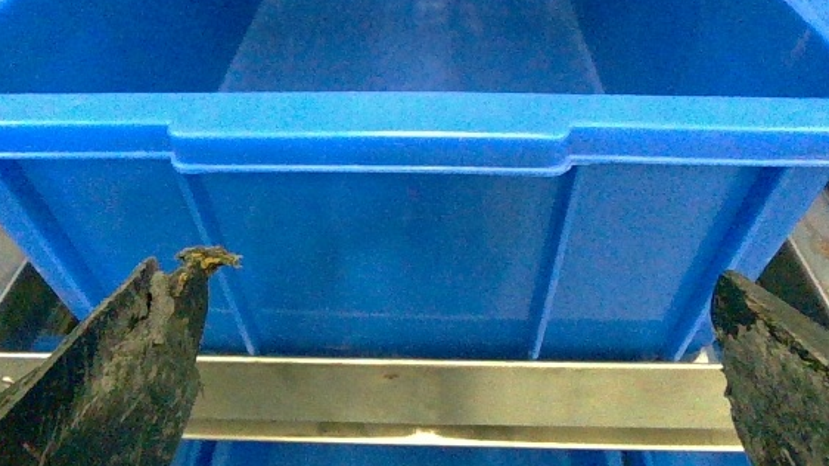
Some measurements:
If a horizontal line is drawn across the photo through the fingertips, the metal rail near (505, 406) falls below it.
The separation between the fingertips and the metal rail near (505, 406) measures 20.9 cm.
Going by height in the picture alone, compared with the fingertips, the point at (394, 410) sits lower.
